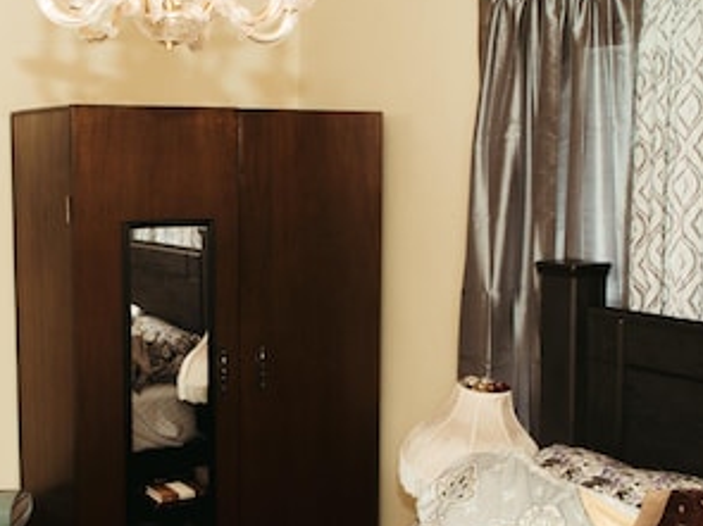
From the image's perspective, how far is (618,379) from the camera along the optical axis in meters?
3.12

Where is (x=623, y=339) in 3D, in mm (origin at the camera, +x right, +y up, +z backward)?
(764, -215, -3100)

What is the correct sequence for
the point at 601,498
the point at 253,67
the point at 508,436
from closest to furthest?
the point at 601,498 < the point at 508,436 < the point at 253,67

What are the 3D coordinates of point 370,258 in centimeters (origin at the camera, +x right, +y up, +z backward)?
(7, 2, -404)

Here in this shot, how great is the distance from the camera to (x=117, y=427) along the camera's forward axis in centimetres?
352

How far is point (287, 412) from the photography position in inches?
152

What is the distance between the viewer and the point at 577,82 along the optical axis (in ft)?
10.6

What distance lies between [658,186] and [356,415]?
1526 millimetres

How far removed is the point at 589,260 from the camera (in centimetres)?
325

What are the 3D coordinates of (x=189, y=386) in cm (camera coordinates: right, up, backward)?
(-57, -43, -366)

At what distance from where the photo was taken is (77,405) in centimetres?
346

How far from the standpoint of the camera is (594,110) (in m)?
3.19

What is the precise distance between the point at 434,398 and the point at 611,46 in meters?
1.47

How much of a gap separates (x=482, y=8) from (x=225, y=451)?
1.77 meters

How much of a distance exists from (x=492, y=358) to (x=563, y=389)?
0.37 metres

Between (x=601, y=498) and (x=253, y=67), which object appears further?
(x=253, y=67)

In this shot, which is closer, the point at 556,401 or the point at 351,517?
the point at 556,401

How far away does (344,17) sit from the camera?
4304 millimetres

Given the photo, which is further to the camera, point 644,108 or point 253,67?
point 253,67

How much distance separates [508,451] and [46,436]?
1.68 m

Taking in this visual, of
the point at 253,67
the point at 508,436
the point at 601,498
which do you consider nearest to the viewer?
the point at 601,498

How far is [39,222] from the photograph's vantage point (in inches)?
144

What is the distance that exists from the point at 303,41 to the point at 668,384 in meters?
2.30
